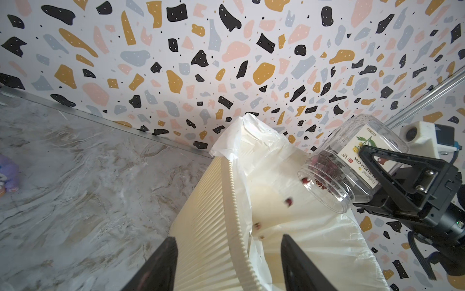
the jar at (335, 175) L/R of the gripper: Right.
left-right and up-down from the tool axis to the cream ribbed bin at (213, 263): 1.5 centimeters to the left, 7.5 centimeters down.
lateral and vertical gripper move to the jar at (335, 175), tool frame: 13.3 centimeters to the right, 3.0 centimeters down.
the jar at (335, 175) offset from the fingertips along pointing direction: 10.9 centimeters.
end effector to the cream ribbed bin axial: 3.4 centimeters.
